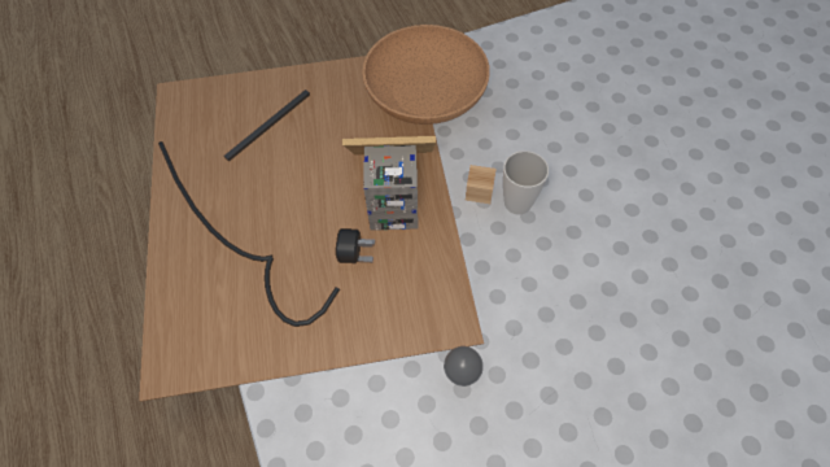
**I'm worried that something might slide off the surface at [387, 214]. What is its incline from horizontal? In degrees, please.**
Roughly 90 deg

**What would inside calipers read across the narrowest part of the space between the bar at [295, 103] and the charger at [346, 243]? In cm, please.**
Roughly 18.7cm

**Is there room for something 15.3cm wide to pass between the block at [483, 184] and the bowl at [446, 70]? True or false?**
False

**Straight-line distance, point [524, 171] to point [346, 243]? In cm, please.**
Roughly 22.3cm

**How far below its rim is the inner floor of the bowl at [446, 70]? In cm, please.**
Roughly 3.9cm

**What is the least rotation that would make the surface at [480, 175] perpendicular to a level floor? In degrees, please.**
Roughly 90 deg

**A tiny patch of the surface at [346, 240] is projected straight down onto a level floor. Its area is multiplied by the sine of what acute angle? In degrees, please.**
Roughly 88 deg

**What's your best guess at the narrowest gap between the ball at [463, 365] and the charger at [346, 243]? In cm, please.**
Roughly 13.7cm

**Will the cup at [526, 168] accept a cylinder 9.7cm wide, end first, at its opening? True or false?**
False

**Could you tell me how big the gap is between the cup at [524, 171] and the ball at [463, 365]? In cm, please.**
Roughly 17.8cm

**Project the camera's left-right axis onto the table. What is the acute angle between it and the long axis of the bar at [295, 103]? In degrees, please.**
Roughly 50 deg

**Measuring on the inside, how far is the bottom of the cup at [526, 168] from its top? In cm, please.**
Roughly 6.8cm

